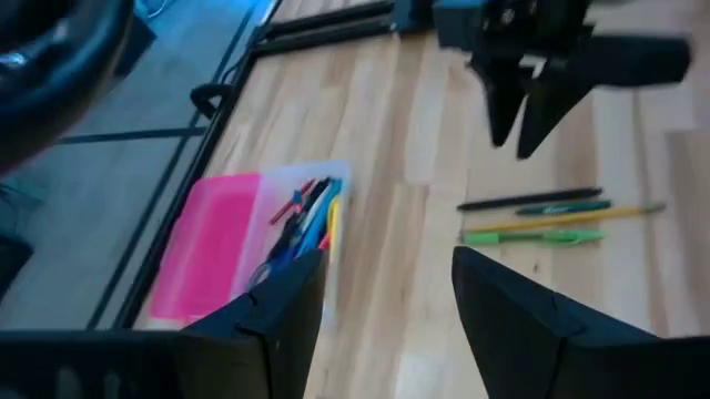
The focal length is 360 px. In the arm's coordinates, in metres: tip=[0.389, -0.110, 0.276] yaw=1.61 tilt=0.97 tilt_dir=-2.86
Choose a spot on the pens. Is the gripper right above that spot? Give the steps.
Pens: at (564, 207)
Going straight down, the gripper lands at: (469, 379)
Error right in the picture: about 0.122 m
Error up in the picture: about 0.155 m
Picture right, in the arm's axes = (cos(yaw), sin(yaw)) = (cos(1.61), sin(1.61)) = (-0.039, 0.999)
Picture up, in the arm's axes = (-sin(yaw), cos(yaw)) = (-0.999, -0.039)
Move = error right * picture right + error up * picture up = 0.122 * (-0.039, 0.999) + 0.155 * (-0.999, -0.039) = (-0.160, 0.116) m
New position = tip + move = (0.389, -0.110) + (-0.160, 0.116) = (0.229, 0.006) m
Length of the move = sqrt((-0.160)^2 + 0.116^2) = 0.198 m
Lined up (within 0.02 m)? 0.198 >= 0.02, so no
